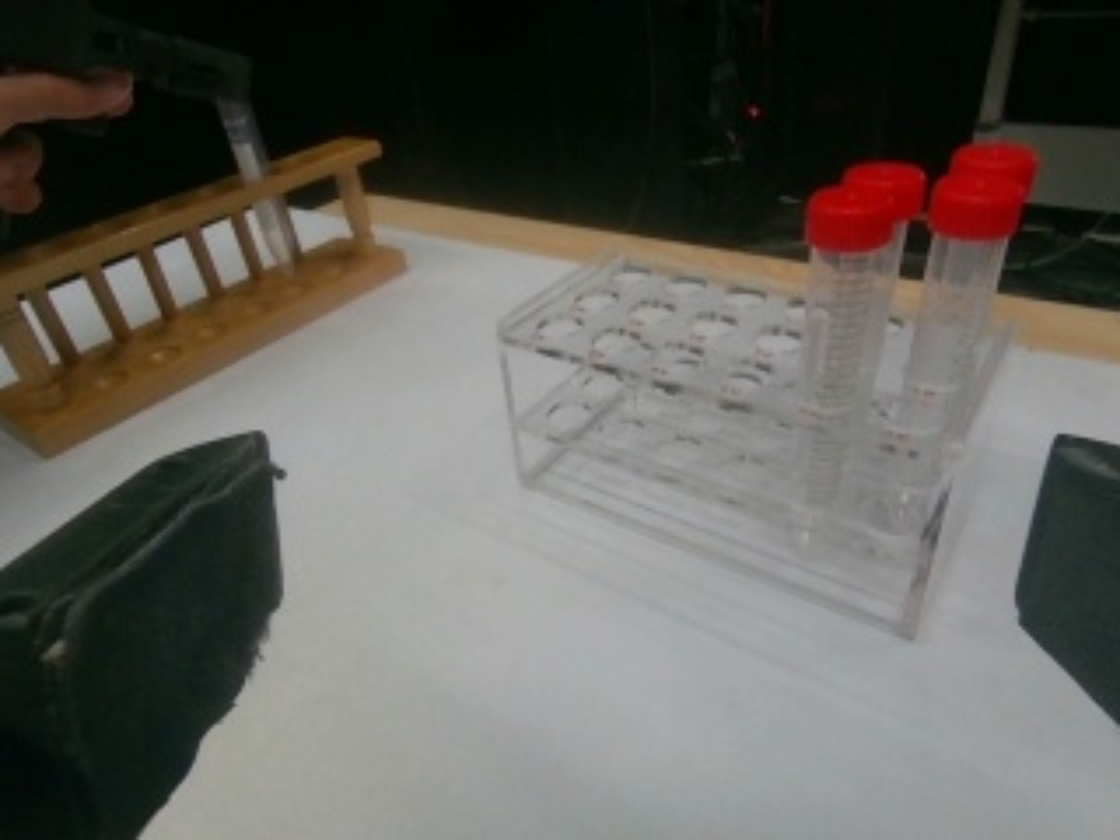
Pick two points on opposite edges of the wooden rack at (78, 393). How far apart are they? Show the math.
Physical size ≈ 21.7 cm
Opposite edges: (10, 362), (373, 234)
Size in pixels = sqrt((373 - 10)^2 + (362 - 234)^2) = 385 px
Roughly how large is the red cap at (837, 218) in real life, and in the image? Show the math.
Physical size ≈ 2.1 cm
Opposite edges: (806, 218), (894, 218)
Size in pixels = 894 - 806 = 88 px
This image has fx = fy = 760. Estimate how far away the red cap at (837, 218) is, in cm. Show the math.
Distance = focal length * physical size / size in pixels = 760 * 2.1 / 88 = 18.1 cm
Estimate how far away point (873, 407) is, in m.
0.217
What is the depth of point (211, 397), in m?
0.395
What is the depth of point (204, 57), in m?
0.368
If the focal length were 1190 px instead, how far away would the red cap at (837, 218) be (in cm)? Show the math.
Distance = focal length * physical size / size in pixels = 1190 * 2.1 / 88 = 28.4 cm
